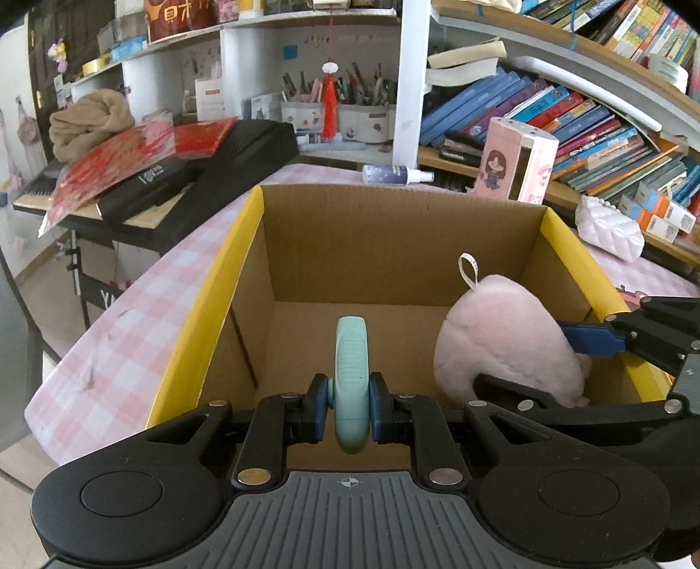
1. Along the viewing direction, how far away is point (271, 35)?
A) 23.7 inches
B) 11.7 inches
A
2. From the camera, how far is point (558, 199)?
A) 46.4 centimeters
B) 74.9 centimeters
A
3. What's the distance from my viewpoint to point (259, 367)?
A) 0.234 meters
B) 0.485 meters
A
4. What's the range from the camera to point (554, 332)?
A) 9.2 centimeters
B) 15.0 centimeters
B
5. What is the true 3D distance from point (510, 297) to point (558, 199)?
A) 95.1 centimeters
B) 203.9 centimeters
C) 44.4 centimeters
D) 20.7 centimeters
C
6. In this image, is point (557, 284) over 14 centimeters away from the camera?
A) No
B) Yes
B
